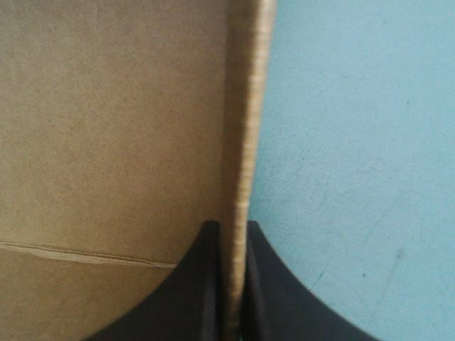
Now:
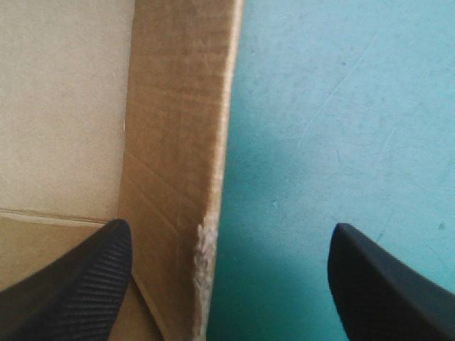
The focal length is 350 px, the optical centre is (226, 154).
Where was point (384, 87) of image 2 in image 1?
[327, 176]
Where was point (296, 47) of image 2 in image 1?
[276, 146]
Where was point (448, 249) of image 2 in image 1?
[368, 293]
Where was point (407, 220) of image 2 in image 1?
[339, 266]
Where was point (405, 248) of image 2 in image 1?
[338, 286]
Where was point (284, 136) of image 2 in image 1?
[263, 196]
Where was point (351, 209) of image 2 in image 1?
[302, 251]
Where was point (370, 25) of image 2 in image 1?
[320, 141]
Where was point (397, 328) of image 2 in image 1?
on the gripper
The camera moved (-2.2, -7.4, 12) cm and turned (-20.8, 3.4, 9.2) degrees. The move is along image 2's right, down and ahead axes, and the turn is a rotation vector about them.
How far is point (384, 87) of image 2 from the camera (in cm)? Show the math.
Match in image 1: (327, 176)
Lens distortion: small
Without the rotation = (327, 176) rotated by (20.8, -3.4, -9.2) degrees = (301, 31)
Disparity in x = 301 - 384 = -83 px
Pixels from centre = 301 - 226 = 75 px
Depth = (focal length * move right - pixels from centre * move ahead) / disparity = (350 * (-2.2) - 75 * 12) / (-83) = (-770 - 900) / (-83) = -1670 / (-83) = 20.1 cm
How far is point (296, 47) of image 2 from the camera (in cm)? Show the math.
Match in image 1: (276, 146)
Lens distortion: small
Without the rotation = (276, 146) rotated by (20.8, -3.4, -9.2) degrees = (245, 6)
Disparity in x = 245 - 296 = -51 px
Pixels from centre = 245 - 226 = 19 px
Depth = (focal length * move right - pixels from centre * move ahead) / disparity = (350 * (-2.2) - 19 * 12) / (-51) = (-770 - 228) / (-51) = -998 / (-51) = 19.6 cm
